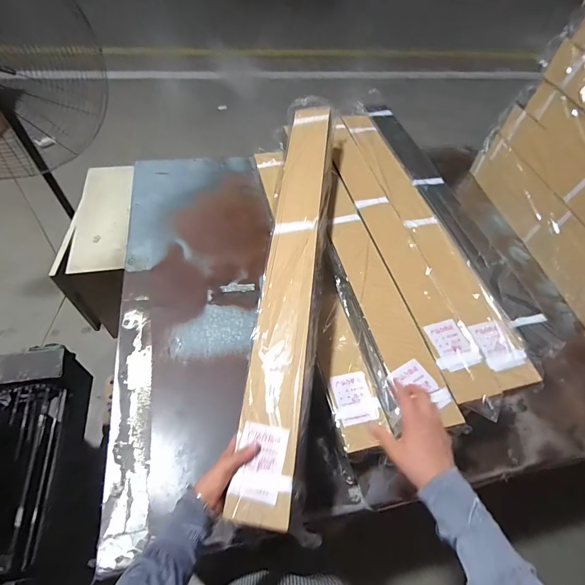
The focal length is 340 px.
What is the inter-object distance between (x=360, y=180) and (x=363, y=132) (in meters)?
0.260

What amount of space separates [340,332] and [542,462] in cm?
55.0

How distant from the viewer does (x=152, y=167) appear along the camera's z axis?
1246 mm

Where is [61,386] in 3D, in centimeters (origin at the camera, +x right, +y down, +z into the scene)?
(-63.8, 25.8, 94.9)

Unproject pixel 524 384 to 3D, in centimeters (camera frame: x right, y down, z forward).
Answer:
(45.9, 18.2, 68.1)

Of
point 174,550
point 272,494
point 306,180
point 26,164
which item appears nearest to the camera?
point 174,550

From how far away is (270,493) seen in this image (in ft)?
1.688

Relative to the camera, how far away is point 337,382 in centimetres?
74.5

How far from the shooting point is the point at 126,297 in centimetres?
95.2

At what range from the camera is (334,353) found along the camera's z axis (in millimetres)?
792

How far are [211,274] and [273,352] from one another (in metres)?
0.472

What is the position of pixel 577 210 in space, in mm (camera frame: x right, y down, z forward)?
(843, -244, 1019)

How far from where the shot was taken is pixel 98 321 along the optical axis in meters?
1.328

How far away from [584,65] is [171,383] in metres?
1.381

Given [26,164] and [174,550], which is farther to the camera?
[26,164]

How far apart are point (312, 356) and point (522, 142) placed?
110.6 centimetres

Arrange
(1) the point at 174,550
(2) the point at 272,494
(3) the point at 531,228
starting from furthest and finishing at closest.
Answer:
1. (3) the point at 531,228
2. (2) the point at 272,494
3. (1) the point at 174,550

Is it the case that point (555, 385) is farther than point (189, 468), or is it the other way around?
point (555, 385)

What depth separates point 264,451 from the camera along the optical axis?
21.48 inches

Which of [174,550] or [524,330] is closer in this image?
[174,550]

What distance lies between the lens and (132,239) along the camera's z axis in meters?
1.086

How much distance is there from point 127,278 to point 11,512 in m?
0.580

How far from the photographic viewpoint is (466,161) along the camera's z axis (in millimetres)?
1483
